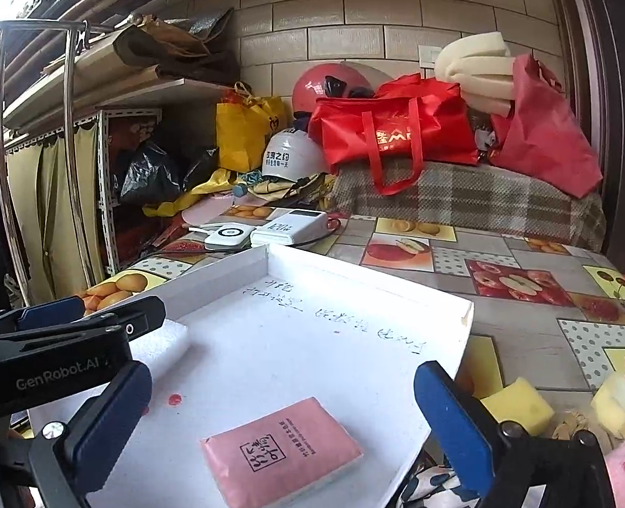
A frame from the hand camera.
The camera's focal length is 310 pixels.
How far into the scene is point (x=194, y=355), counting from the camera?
9.2 inches
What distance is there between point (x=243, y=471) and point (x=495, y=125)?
35.6 inches
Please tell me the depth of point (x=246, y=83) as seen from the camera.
41.1 inches
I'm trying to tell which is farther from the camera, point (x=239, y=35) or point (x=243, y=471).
point (x=239, y=35)
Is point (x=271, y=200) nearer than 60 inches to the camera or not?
yes
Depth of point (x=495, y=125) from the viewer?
27.3 inches
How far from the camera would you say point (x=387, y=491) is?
5.1 inches
